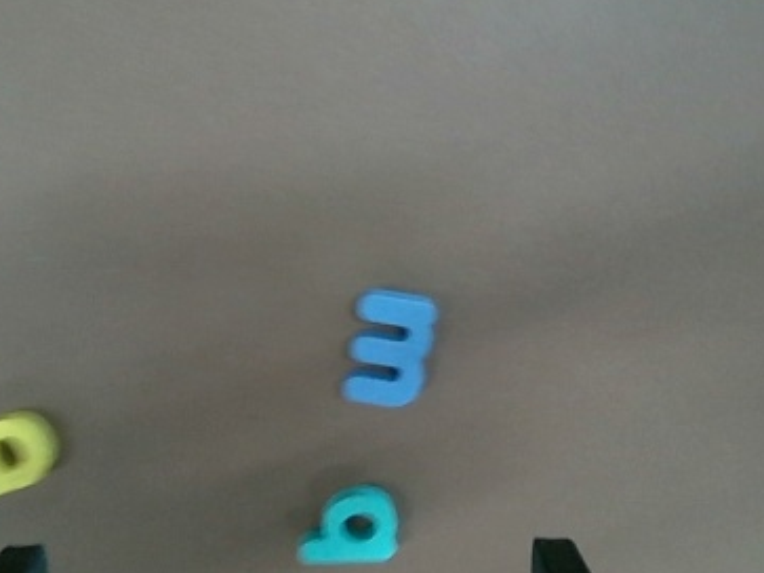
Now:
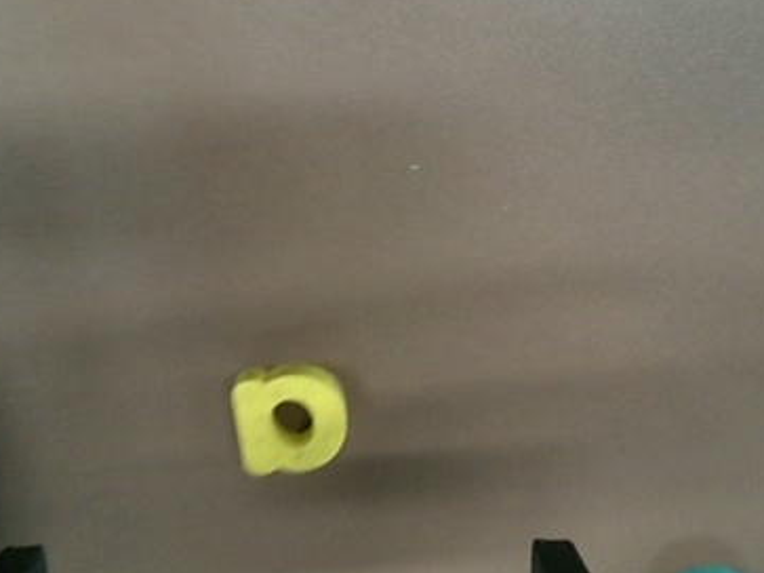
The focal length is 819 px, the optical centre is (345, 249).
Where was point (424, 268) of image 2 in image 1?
[59, 326]
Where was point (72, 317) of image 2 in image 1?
out of view
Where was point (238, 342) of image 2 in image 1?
out of view
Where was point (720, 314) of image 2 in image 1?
[276, 306]
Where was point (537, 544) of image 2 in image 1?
on the gripper
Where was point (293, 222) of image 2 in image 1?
out of view
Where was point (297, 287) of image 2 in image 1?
out of view
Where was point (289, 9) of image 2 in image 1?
out of view
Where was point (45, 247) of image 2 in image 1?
out of view
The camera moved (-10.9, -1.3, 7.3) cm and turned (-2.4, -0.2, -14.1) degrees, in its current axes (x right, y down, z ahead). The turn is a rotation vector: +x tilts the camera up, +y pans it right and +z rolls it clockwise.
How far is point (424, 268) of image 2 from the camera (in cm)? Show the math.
Same point in image 1: (59, 326)
Lens distortion: small
With the camera's turn undone = (59, 326) rotated by (2.4, 0.2, 14.1) degrees = (57, 220)
Shift in x = 57 - 424 = -367 px
Pixels from centre = 57 - 345 = -288 px
Depth = (focal length × move right - pixels from centre × move ahead) / shift = (819 × (-10.9) - (-288) × 7.3) / (-367) = (-8927.1 - (-2102.4)) / (-367) = -6824.7 / (-367) = 18.6 cm
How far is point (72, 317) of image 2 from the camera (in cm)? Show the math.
Same point in image 1: out of view, so can't triangulate
Estimated depth ≈ 19.0 cm
